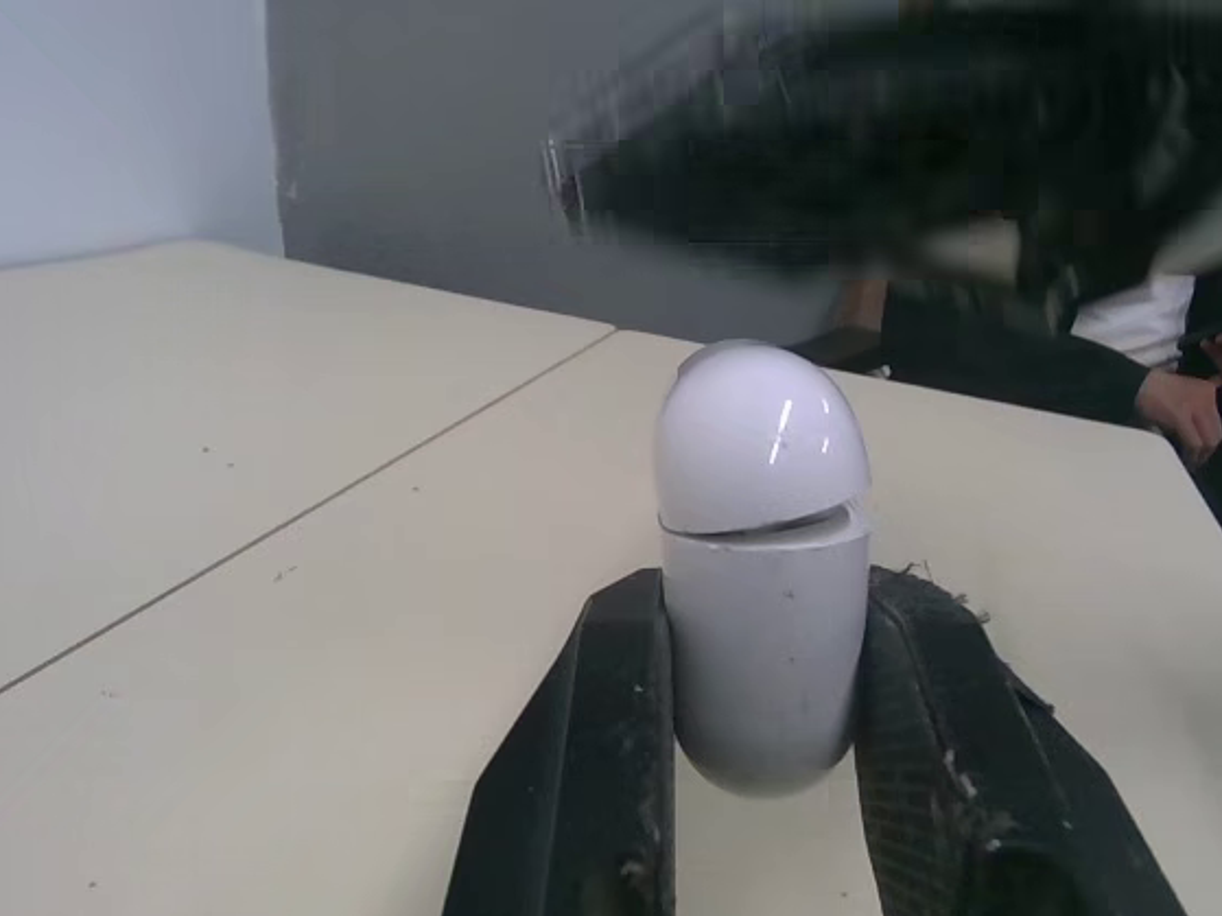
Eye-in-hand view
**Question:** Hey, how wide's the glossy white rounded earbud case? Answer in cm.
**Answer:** 1.9 cm

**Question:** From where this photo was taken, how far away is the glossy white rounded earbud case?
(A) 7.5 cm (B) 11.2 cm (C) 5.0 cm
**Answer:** A

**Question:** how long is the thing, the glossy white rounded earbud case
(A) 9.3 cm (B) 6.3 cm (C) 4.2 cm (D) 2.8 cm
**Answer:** C

